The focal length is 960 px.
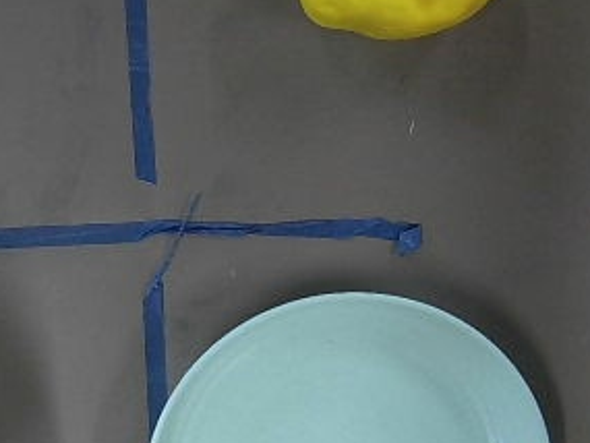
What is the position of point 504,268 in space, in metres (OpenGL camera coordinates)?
(0.103, -0.024, -0.486)

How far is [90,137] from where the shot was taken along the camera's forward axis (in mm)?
454

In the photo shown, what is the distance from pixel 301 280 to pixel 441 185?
0.270 ft

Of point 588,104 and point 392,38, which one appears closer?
point 392,38

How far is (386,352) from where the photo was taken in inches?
18.48

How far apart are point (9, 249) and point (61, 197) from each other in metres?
0.036

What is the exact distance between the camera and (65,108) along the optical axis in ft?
1.482

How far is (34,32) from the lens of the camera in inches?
17.59

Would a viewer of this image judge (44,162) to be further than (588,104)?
No

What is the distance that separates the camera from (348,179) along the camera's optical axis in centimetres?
47.2

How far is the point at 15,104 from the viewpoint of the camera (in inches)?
17.67

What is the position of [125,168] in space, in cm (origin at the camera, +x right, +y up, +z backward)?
(-8.2, 2.5, -45.8)

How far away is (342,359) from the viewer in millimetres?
469

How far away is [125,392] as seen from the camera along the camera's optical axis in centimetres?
46.9

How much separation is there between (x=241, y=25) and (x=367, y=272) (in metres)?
0.133

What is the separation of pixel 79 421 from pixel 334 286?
0.144 m

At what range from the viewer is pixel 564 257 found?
1.603ft

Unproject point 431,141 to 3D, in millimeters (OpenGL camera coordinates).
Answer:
(65, 38, -475)

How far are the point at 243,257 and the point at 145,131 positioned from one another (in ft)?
0.253

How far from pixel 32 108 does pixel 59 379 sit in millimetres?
133
